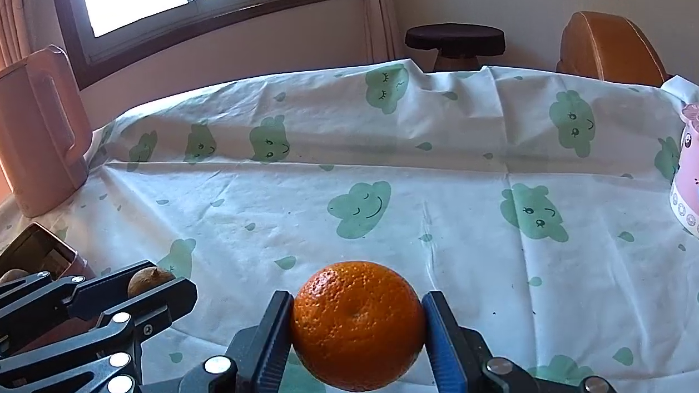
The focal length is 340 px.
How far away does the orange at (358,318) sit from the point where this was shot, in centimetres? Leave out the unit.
9.8
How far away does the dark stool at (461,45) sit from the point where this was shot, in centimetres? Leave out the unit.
162.5
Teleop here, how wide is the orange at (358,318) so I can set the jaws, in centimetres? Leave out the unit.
4.2
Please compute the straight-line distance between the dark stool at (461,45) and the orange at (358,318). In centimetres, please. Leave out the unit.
187.6
